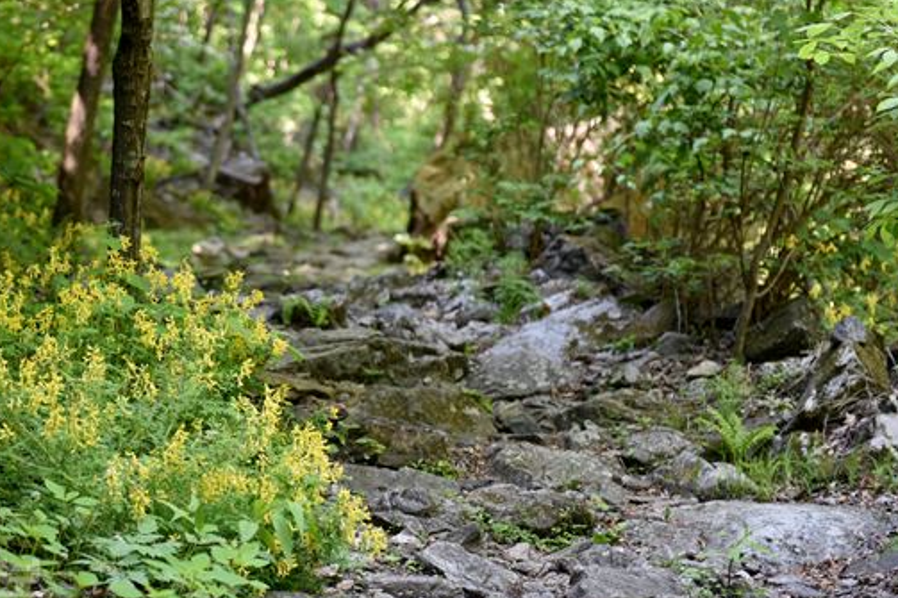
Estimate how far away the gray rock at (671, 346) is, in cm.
1035.9
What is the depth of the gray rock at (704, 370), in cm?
960.2
